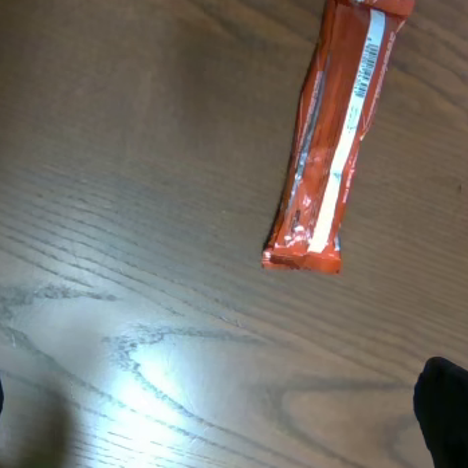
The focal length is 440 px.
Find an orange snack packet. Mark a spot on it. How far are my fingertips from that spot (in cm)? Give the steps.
Where the fingertips would meet: at (202, 381), depth: about 9.5 cm
Orange snack packet: at (366, 14), depth: about 25.3 cm
Ahead = object depth - fingertip depth = 25.3 - 9.5 = 15.8 cm
Right of the fingertips: about 9.4 cm
Down from the fingertips: about -15.9 cm
Total distance = sqrt(ahead^2 + right^2 + down^2) = sqrt(15.8^2 + 9.4^2 + (-15.9)^2) = 24.3 cm
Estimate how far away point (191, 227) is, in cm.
28.7
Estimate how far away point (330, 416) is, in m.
0.320
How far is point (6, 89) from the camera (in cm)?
26.3
